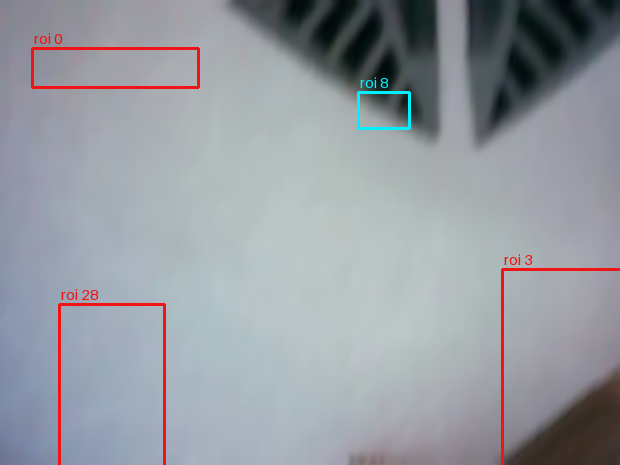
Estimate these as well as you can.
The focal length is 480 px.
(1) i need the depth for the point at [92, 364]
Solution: 16.9 cm
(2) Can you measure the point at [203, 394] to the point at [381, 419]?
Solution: 5.9 cm
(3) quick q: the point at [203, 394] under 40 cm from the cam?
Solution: yep
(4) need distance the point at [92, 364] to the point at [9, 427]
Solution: 3.6 cm
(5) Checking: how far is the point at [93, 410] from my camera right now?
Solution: 16.5 cm
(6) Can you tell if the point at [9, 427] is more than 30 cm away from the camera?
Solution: nope
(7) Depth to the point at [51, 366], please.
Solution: 17.0 cm
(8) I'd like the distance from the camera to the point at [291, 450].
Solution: 15.6 cm
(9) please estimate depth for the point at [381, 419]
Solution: 15.5 cm
